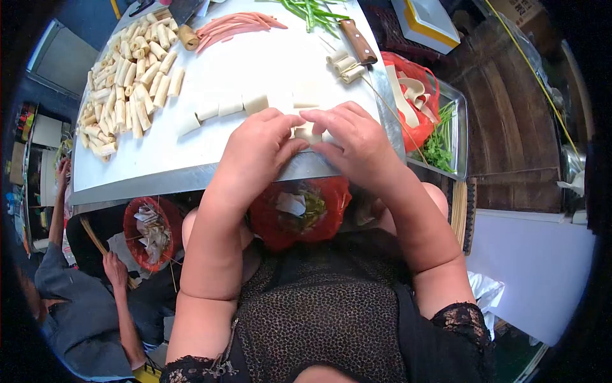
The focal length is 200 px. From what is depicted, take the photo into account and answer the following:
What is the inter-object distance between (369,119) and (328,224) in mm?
404

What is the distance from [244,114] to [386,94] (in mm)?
233

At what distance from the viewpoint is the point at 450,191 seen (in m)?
0.57

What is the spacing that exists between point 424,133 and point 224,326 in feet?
2.18

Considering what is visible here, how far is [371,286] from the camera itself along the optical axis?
0.24 metres

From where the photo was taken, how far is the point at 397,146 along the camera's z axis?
0.933 feet

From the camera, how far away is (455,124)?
20.94 inches

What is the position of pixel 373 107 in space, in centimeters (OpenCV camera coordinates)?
(11.5, -12.7, 28.6)

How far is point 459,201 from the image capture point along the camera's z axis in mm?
561

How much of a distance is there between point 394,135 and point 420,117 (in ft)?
1.03

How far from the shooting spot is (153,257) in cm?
50.6

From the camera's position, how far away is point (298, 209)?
0.56 m

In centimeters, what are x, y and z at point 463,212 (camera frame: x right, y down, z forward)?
(61.7, 10.5, 56.3)

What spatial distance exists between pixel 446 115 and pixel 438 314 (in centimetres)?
64.0

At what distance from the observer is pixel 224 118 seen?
0.890 feet

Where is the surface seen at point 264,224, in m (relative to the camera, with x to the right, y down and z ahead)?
(-0.113, 0.114, 0.553)

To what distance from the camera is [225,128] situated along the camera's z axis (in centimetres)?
27.5

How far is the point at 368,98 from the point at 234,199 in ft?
0.83
